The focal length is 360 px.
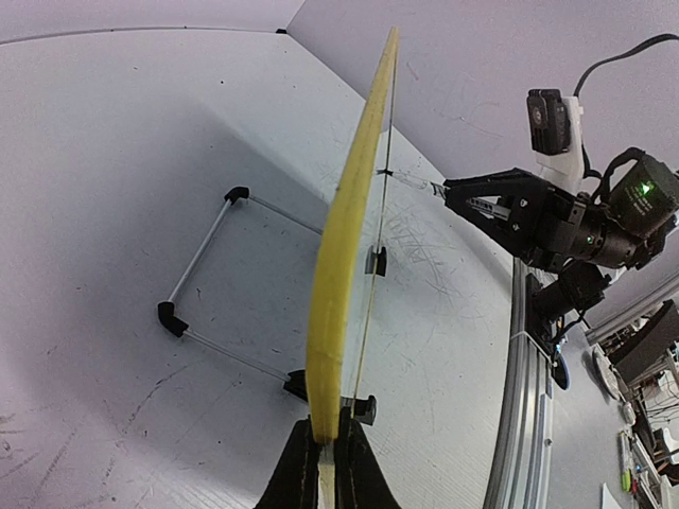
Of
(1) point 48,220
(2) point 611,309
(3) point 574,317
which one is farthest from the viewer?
(2) point 611,309

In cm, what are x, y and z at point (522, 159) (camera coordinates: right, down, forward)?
(39.9, -18.4, 66.4)

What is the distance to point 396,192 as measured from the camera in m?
0.535

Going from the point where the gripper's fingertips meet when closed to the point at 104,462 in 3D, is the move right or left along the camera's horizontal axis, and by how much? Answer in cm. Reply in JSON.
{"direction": "left", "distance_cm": 12.5}

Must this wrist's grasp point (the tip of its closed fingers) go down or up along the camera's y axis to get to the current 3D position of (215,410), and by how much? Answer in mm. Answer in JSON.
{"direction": "down", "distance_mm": 52}

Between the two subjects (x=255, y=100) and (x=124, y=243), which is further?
(x=255, y=100)

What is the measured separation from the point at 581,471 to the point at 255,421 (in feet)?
1.796

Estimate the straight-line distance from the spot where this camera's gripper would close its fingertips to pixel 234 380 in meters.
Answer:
0.154

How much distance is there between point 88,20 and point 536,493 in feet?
2.729

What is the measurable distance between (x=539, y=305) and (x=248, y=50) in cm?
68.5

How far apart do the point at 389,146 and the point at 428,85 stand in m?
0.188

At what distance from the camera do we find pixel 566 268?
53.2 cm

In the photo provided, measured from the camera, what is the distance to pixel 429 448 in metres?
0.284

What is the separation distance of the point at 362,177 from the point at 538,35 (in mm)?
737

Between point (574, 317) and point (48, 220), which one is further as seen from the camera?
point (574, 317)

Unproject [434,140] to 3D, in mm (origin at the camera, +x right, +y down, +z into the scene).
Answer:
(223, -231, 731)

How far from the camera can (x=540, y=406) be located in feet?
1.357

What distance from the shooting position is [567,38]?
1.700 feet

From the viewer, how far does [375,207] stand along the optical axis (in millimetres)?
471

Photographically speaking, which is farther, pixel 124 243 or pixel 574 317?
pixel 574 317

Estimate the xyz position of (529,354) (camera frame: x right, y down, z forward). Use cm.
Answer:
(30.4, 16.3, 47.7)

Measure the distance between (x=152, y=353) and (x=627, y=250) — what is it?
405 millimetres

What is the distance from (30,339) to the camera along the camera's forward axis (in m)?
0.158

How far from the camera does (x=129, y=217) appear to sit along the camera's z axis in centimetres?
25.0

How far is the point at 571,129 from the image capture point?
0.776 ft

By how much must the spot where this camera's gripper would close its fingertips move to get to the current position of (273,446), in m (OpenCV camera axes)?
(-0.038, 0.081, 0.120)

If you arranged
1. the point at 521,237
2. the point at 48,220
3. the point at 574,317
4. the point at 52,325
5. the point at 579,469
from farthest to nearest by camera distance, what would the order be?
the point at 574,317, the point at 579,469, the point at 521,237, the point at 48,220, the point at 52,325
